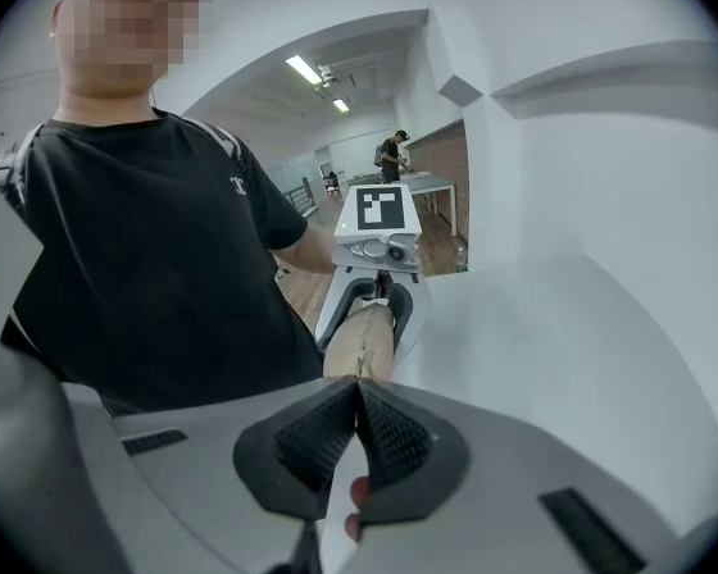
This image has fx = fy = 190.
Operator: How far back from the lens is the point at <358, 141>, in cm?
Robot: 449.1 centimeters
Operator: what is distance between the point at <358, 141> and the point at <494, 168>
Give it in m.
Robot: 4.885 meters
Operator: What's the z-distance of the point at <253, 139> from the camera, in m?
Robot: 3.501 meters
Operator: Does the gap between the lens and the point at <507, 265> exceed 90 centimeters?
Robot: nope
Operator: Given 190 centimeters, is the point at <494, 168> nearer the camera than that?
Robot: yep
